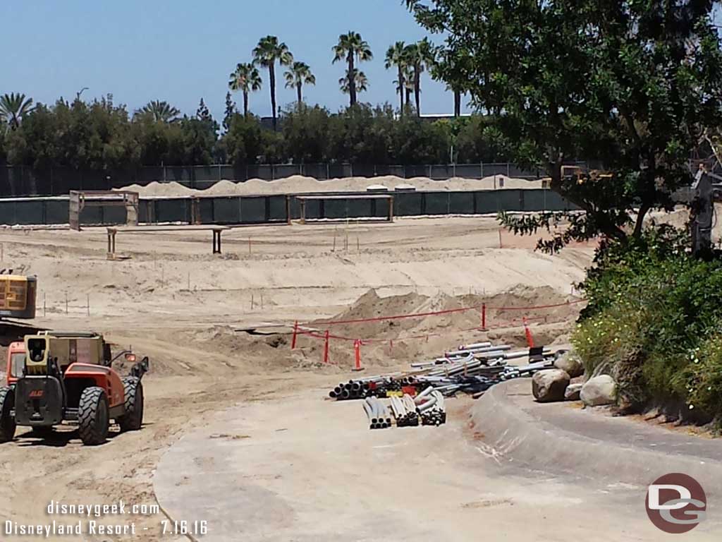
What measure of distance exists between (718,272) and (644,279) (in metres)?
1.19

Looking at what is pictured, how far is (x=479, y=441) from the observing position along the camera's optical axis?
15.5 metres

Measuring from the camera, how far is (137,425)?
19234mm

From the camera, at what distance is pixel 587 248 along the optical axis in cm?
5003

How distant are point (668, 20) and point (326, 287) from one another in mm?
24475

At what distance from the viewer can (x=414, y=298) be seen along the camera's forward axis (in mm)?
34969

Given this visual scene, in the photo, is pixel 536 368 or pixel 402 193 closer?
pixel 536 368

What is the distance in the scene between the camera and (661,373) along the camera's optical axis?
14.5 meters

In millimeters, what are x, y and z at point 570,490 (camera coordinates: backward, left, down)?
(-12391, -2170, 2272)

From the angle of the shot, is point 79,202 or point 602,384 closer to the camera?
point 602,384

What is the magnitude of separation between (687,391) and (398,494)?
147 inches

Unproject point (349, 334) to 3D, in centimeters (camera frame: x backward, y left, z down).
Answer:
(-3188, 31, 170)

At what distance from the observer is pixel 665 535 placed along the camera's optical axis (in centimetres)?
1056

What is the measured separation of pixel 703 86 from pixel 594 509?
28.4ft

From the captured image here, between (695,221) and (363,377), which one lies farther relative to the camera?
(363,377)

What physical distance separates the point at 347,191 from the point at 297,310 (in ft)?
126

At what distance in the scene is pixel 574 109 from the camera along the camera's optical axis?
18.6m

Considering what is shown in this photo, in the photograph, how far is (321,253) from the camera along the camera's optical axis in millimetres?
47781

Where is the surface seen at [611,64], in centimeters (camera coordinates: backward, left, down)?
(-1834, -384, -316)

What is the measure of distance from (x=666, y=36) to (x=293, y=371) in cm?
1303

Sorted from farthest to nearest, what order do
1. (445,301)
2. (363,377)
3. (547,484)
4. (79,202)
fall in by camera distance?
(79,202), (445,301), (363,377), (547,484)

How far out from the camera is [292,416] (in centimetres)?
1962

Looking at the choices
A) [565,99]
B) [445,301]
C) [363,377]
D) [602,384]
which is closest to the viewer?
[602,384]
